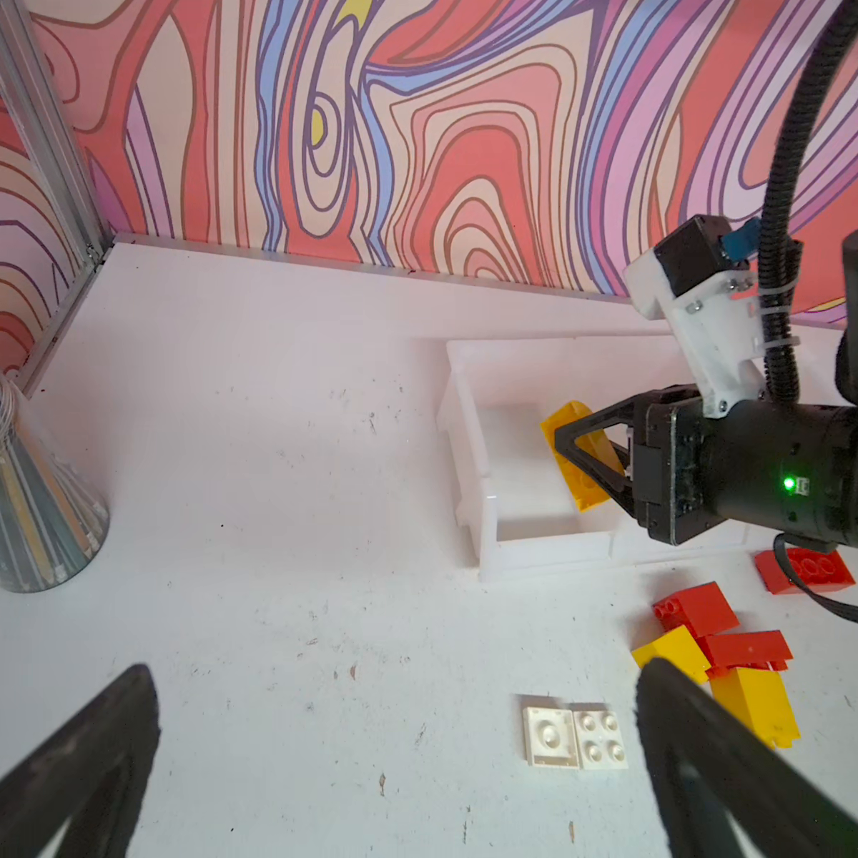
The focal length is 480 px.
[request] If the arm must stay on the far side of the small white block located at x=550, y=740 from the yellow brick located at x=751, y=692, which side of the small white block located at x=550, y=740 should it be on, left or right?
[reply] Left.
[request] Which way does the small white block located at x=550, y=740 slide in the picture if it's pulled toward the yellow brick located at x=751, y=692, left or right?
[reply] Right.
